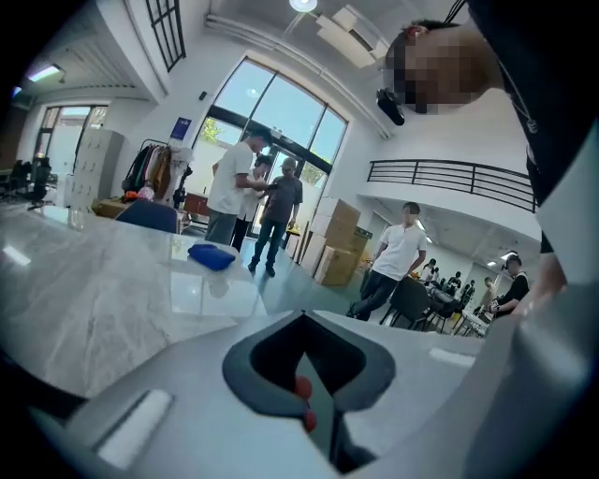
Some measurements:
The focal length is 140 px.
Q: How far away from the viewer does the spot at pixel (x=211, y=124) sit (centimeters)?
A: 206.4 centimeters
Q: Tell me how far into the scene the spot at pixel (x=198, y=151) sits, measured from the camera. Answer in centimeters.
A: 215.7 centimeters
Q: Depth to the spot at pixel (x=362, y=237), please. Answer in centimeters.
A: 288.7 centimeters
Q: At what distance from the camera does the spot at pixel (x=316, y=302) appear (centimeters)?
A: 171.1 centimeters
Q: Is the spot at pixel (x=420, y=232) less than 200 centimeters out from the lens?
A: yes
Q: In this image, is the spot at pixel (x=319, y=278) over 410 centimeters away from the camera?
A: no
